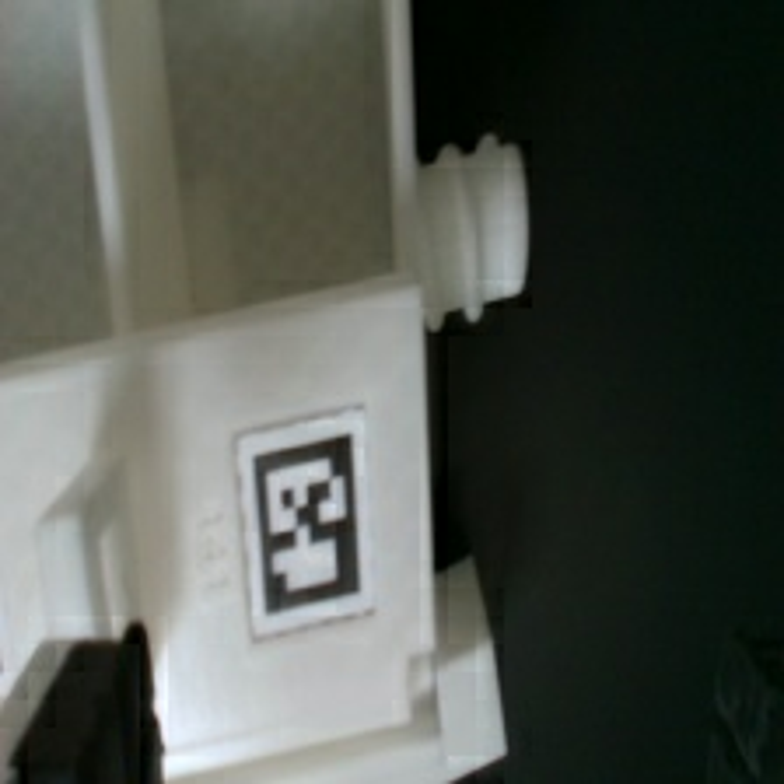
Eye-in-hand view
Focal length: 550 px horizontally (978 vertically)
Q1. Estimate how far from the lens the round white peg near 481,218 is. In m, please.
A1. It's 0.123 m away.

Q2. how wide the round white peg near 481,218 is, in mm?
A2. Just about 25 mm.

